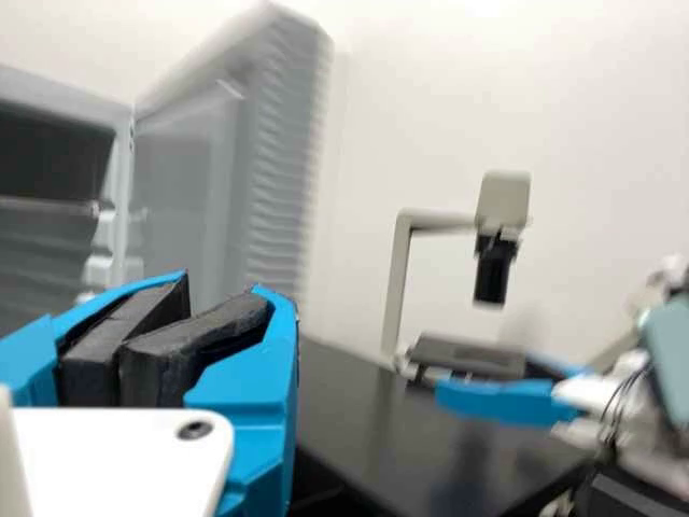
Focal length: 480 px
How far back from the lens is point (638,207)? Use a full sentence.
The depth of point (638,207) is 27.5 in.
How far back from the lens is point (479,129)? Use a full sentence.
The depth of point (479,129) is 35.0 in.
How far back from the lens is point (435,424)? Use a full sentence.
The depth of point (435,424) is 20.1 in.
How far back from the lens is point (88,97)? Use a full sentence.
The depth of point (88,97) is 15.8 in.
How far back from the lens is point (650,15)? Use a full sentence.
The depth of point (650,15) is 27.4 in.
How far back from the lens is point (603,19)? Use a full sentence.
The depth of point (603,19) is 29.2 in.
